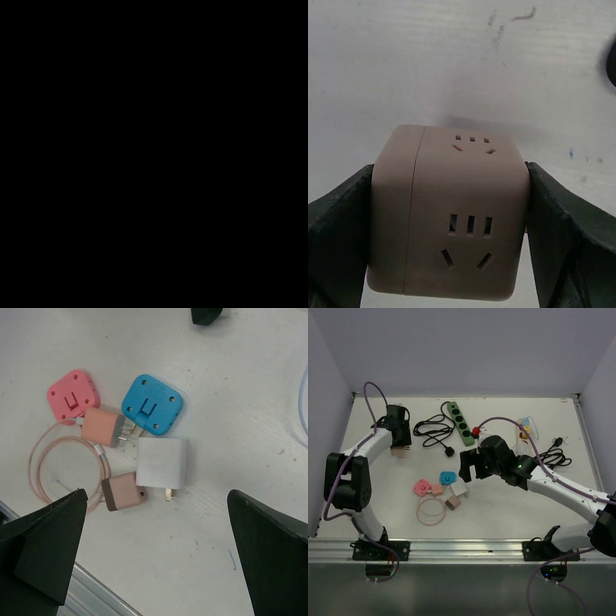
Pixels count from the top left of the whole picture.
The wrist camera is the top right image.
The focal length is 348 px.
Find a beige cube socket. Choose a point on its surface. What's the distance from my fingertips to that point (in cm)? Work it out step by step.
Where the fingertips would meet: pixel (452, 168), depth ≈ 14.8 cm
Beige cube socket: pixel (448, 206), depth ≈ 11.7 cm
Forward = object depth − fingertip depth = 11.7 − 14.8 = -3.1 cm
Right of the fingertips ≈ 0.0 cm
Down from the fingertips ≈ 0.8 cm
Straight-line distance = √(forward² + right² + down²) = √((-3.1)² + 0.0² + 0.8²) = 3.2 cm
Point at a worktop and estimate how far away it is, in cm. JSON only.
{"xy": [315, 28], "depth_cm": 22.1}
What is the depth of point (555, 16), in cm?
20.7
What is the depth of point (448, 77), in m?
0.22
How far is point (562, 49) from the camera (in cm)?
20.9
